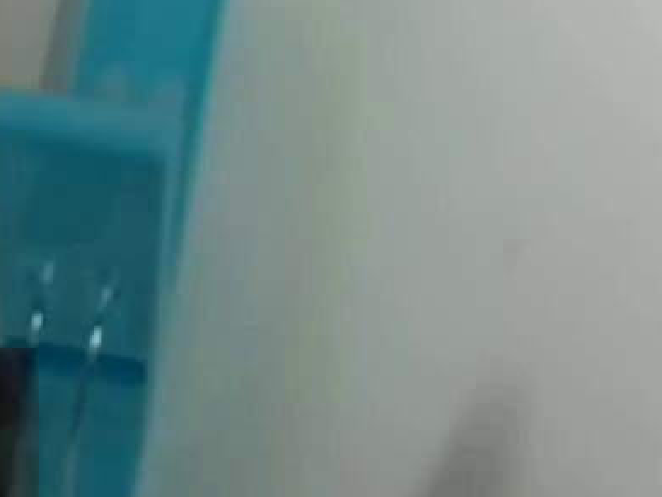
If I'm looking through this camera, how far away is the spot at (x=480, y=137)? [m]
roughly 0.211 meters
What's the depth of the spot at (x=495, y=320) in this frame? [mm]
roughly 216 millimeters
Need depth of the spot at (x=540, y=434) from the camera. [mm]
roughly 219 millimeters
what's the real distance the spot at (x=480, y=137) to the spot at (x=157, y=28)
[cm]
roughly 5.6 centimeters
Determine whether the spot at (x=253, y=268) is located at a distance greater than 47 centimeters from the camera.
no
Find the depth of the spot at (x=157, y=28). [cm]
roughly 19.2 centimeters
